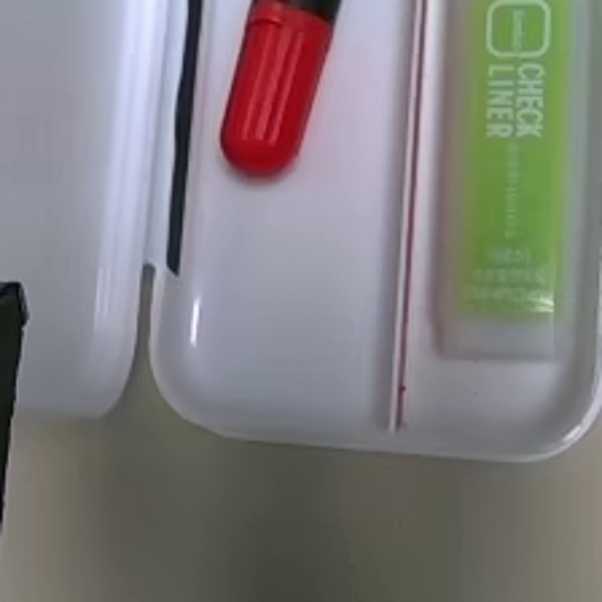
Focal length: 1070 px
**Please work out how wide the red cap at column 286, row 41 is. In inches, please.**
0.6

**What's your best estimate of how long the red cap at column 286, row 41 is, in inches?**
1.3

